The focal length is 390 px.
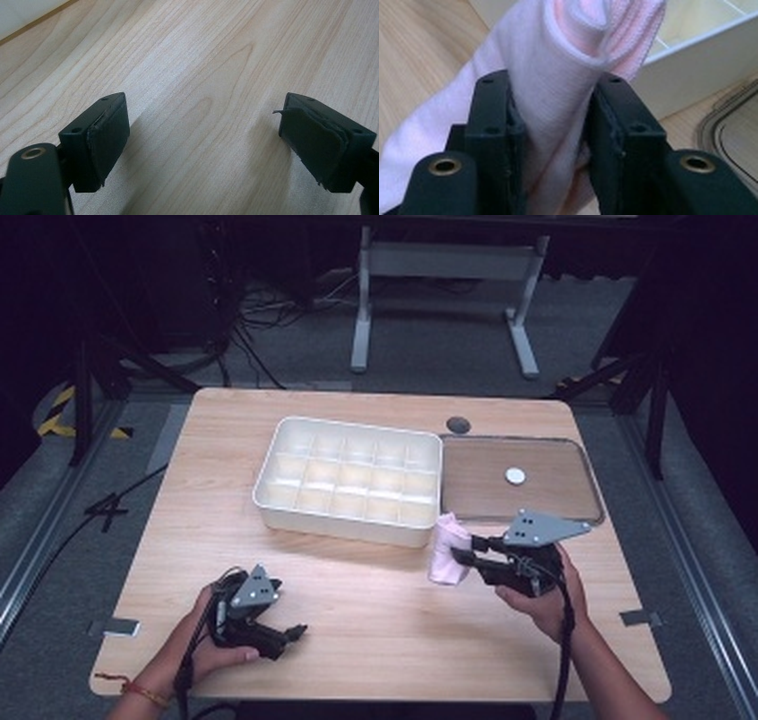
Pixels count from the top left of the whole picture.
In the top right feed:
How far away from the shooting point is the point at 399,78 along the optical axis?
0.822 feet

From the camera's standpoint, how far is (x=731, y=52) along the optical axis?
225mm

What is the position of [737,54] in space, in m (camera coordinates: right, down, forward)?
(0.094, -0.030, 0.232)

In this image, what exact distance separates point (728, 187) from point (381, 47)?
0.26 metres

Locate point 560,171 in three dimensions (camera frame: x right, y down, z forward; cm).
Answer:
(-0.2, 1.5, 9.3)

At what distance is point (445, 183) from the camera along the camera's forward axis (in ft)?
0.20

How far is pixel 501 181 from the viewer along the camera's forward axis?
2.84 inches

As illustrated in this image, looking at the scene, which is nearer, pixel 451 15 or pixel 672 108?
pixel 672 108

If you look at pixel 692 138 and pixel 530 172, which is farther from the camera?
pixel 692 138

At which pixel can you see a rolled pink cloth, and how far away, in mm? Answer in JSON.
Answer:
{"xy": [567, 52], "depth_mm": 81}

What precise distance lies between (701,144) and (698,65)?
55 mm

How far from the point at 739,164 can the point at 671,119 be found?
44 mm

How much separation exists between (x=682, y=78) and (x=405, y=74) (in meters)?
0.17

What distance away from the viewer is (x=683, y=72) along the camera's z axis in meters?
0.21

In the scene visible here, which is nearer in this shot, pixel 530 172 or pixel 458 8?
pixel 530 172

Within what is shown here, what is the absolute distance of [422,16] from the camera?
291mm

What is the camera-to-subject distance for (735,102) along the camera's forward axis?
264mm

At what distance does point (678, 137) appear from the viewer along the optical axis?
24.7cm
